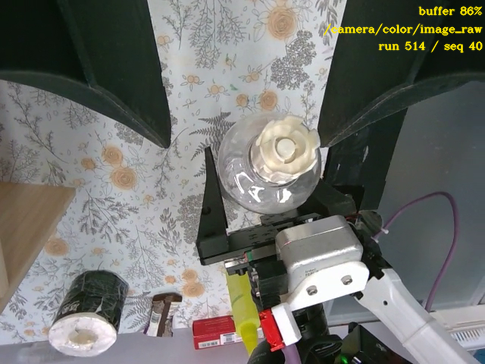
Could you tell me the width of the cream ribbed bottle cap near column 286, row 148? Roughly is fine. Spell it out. three centimetres
